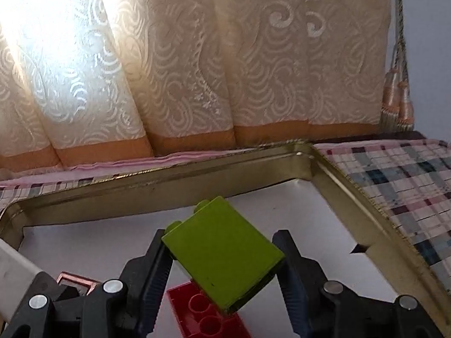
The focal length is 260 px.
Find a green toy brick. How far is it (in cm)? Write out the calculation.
Pixel: (223, 252)
Endpoints: (192, 278), (252, 225)
Apparent size = sqrt((252 - 192)**2 + (278 - 225)**2) = 80 px
Real size ~ 3.1 cm
Distance = focal length * real size / apparent size = 260 * 3.1 / 80 = 10.1 cm
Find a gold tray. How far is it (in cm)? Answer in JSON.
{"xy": [181, 185], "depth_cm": 22.6}
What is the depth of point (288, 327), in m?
0.132
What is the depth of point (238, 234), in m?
0.100
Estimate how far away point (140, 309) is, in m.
0.071
